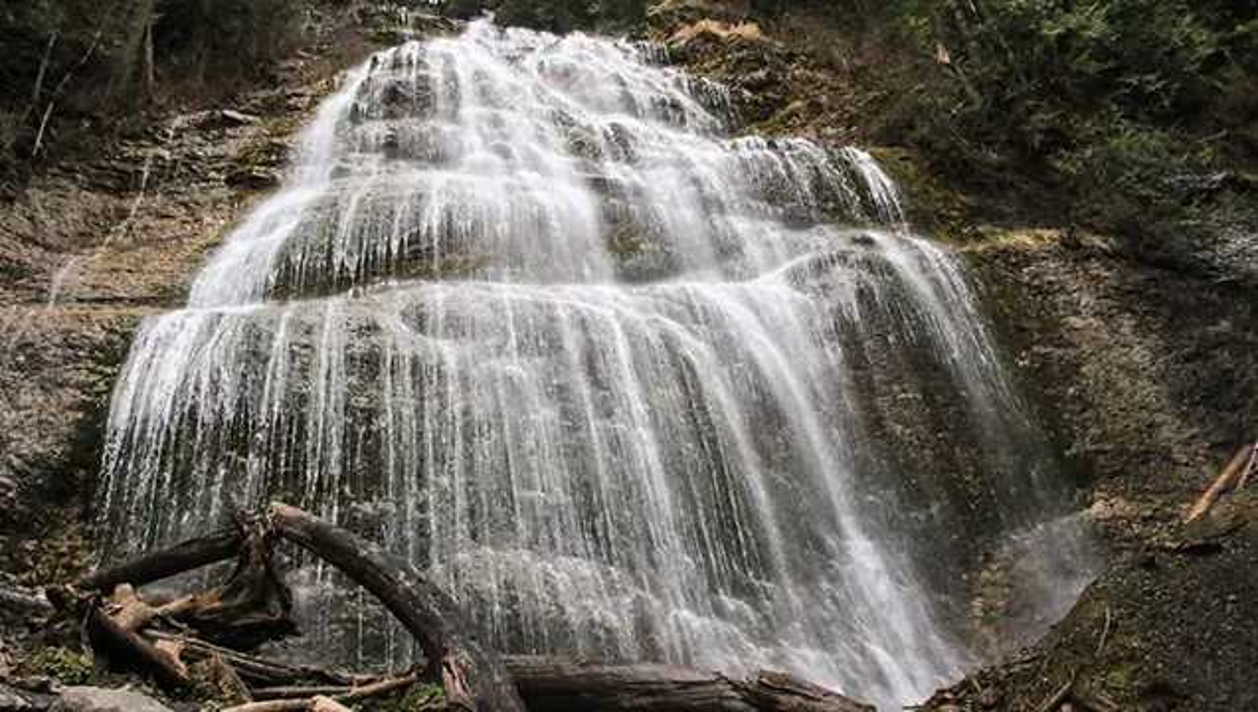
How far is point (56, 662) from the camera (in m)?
4.480
